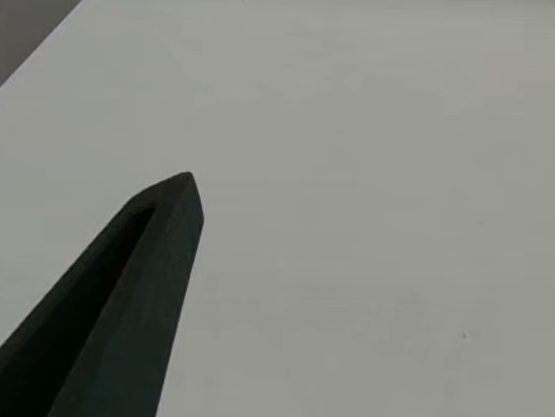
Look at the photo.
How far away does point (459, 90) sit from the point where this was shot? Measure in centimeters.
56.2 centimeters

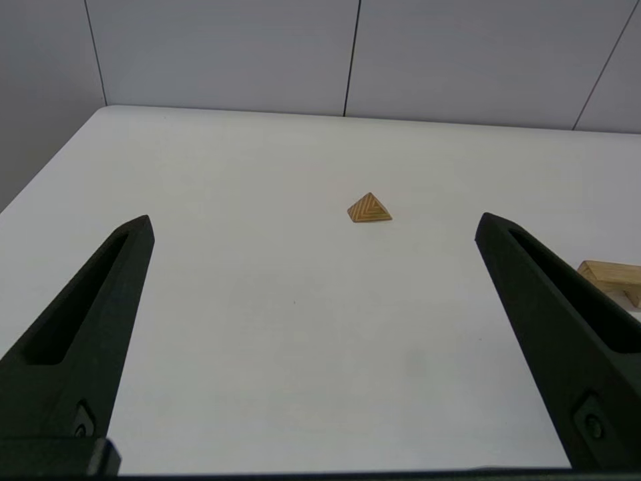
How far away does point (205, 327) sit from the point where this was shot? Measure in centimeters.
35.4 centimeters

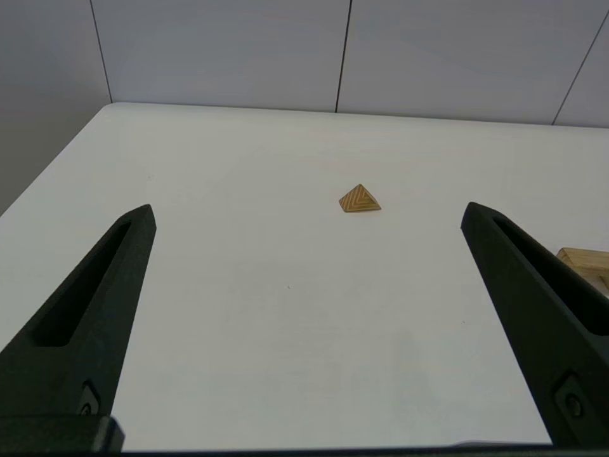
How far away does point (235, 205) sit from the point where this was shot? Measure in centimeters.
48.7 centimeters

